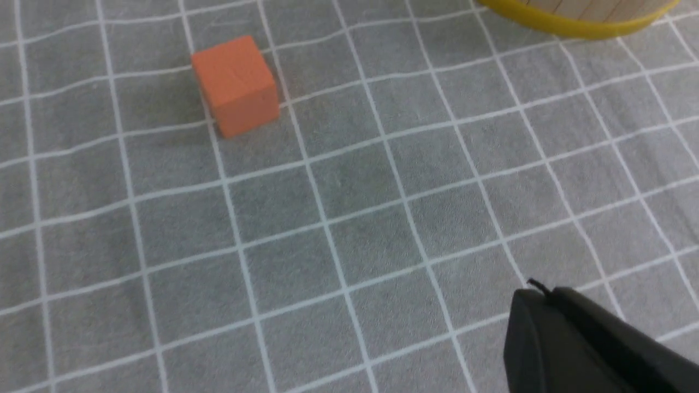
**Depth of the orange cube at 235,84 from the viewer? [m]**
~0.262 meters

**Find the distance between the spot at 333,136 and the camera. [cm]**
~29.8 centimeters

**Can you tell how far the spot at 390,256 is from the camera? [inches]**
~10.9 inches

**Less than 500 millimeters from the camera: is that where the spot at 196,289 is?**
yes

